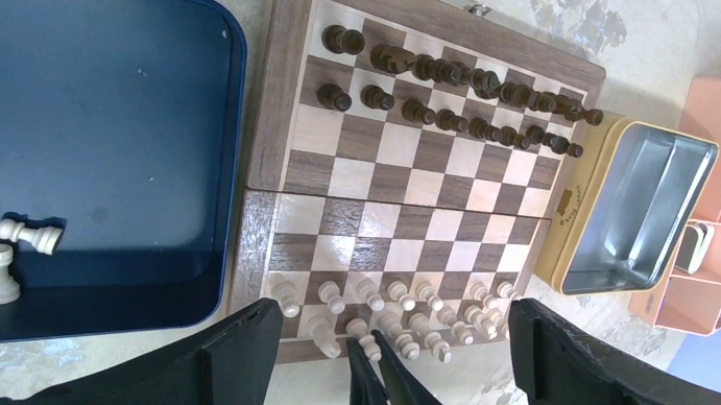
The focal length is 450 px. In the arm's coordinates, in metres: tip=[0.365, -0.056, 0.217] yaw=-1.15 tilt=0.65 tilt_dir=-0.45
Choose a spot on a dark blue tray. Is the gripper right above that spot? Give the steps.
Dark blue tray: pixel (112, 54)
Going straight down, the gripper lands at: (272, 171)
Offset right in the picture ~ -0.072 m
Offset up in the picture ~ 0.069 m
Picture right, in the arm's axes = (cos(yaw), sin(yaw)) = (cos(-1.15), sin(-1.15)) = (0.408, -0.913)
Picture up, in the arm's axes = (-sin(yaw), cos(yaw)) = (0.913, 0.408)
Move = offset right * picture right + offset up * picture up = -0.072 * (0.408, -0.913) + 0.069 * (0.913, 0.408) = (0.034, 0.094) m
Goal = tip + move = (0.365, -0.056) + (0.034, 0.094) = (0.399, 0.038) m
Length of the move = sqrt(0.034**2 + 0.094**2) = 0.100 m
Lined up (within 0.02 m)? 0.100 >= 0.02, so no
